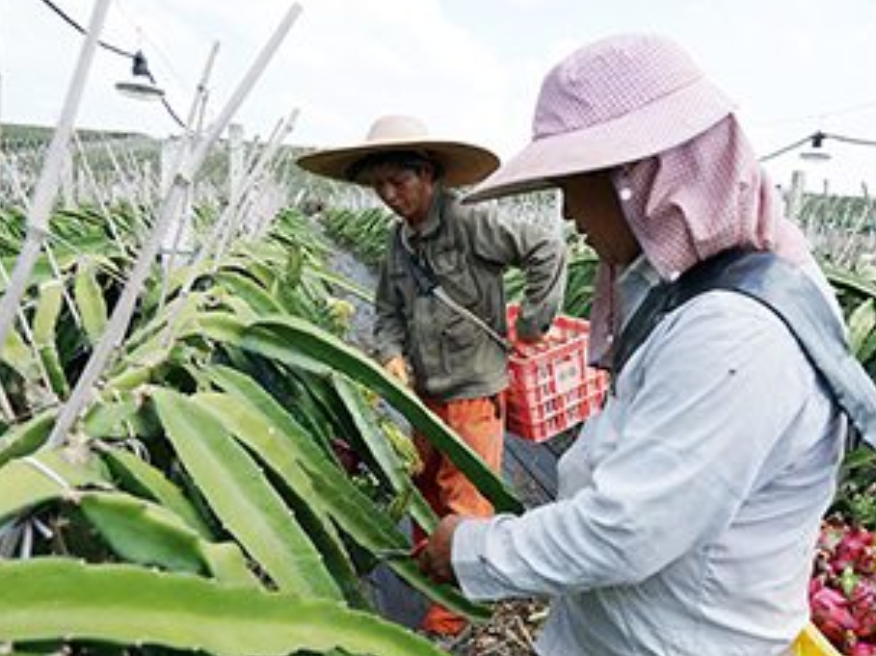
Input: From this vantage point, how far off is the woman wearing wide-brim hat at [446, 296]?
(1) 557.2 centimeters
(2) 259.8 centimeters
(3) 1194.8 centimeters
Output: (2)
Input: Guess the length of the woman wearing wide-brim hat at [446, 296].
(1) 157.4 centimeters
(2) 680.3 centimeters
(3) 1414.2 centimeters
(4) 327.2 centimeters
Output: (1)
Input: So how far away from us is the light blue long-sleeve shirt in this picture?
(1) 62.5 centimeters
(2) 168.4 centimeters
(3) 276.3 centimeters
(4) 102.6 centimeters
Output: (4)
